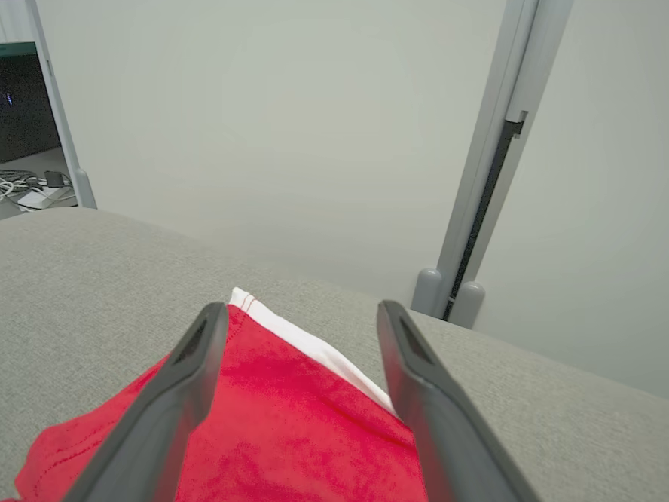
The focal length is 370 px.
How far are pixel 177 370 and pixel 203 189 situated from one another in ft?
2.709

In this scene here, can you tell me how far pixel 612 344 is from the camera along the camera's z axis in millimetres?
599

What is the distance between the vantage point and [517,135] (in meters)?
0.546

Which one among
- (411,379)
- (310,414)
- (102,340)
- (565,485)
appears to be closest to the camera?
(411,379)

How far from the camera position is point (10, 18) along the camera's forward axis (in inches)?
73.80

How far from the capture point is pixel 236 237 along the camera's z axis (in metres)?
0.857

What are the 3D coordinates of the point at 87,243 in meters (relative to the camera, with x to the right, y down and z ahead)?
(-0.288, -0.010, 0.410)

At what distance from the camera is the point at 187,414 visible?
0.072 meters

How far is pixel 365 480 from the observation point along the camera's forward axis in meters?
0.159

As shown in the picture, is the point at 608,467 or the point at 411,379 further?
the point at 608,467

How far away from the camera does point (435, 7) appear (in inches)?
20.54

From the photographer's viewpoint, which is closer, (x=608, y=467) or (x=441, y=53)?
(x=608, y=467)

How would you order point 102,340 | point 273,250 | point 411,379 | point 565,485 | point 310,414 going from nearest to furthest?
point 411,379
point 310,414
point 565,485
point 102,340
point 273,250

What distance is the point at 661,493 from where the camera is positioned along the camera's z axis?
214 millimetres

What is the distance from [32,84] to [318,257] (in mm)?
1994

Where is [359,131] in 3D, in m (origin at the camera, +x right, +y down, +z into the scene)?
(0.039, -0.193, 0.633)

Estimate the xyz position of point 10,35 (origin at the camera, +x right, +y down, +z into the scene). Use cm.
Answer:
(-180.5, -121.5, 194.5)

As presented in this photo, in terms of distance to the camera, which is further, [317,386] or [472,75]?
[472,75]

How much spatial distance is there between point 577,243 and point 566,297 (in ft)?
0.294

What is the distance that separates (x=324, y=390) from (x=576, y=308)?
0.558 metres

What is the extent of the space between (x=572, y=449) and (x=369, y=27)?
0.560 metres

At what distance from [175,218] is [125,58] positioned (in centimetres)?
36.3

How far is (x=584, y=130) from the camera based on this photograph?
0.506 m
